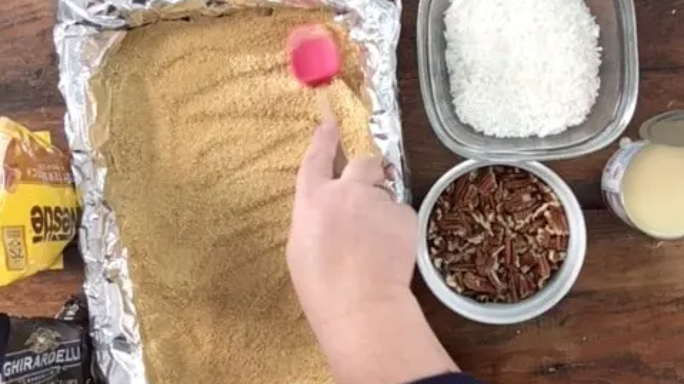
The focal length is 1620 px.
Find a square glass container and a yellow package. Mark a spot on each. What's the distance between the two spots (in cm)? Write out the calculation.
Square glass container: pixel (611, 43), depth ~ 120.5 cm
Yellow package: pixel (27, 203), depth ~ 112.2 cm
Gap across the image ~ 43.3 cm
Depth gap = 120.5 - 112.2 = 8.3 cm
Straight-line distance = sqrt(gap across the image**2 + depth gap**2) = sqrt(43.3**2 + 8.3**2) = 44.1 cm
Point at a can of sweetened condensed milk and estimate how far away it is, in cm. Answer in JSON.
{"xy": [669, 174], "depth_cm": 120.1}
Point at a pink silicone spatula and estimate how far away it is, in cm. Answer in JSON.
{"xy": [317, 70], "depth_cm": 117.2}
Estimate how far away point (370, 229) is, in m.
1.096
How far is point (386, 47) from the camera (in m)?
1.150
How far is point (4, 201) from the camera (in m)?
1.113
